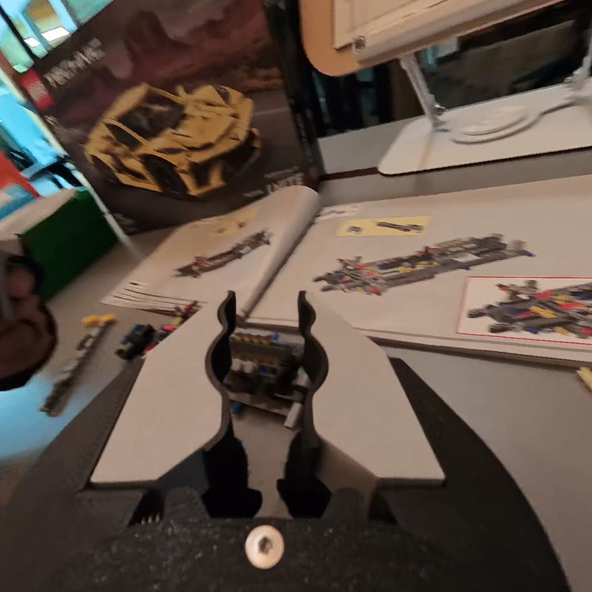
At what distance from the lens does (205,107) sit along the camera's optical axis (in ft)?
1.354

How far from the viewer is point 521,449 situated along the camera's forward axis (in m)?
0.154

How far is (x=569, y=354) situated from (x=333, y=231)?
227 mm

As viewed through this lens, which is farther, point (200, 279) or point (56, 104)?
point (56, 104)

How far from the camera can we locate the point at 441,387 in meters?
0.189

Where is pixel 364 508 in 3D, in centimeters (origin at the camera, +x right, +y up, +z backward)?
(1.2, -3.9, -5.5)

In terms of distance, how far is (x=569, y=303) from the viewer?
0.670ft

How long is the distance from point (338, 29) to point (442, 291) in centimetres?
29.0

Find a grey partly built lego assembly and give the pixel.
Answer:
(263,375)

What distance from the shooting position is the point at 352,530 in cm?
4.9

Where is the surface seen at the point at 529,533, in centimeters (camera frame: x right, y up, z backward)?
(4.0, -4.1, -5.4)

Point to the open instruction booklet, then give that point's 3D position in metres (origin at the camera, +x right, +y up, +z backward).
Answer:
(467, 260), at (0.129, 0.025, -0.259)

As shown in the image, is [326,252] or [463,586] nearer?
[463,586]

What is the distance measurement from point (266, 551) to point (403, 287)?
0.760 feet

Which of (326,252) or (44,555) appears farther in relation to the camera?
(326,252)

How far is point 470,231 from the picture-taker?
0.932 ft

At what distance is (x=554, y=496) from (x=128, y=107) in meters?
0.560

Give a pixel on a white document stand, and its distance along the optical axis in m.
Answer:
(508,128), 0.388 m

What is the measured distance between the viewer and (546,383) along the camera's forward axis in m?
0.175

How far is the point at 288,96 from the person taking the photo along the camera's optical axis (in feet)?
1.264
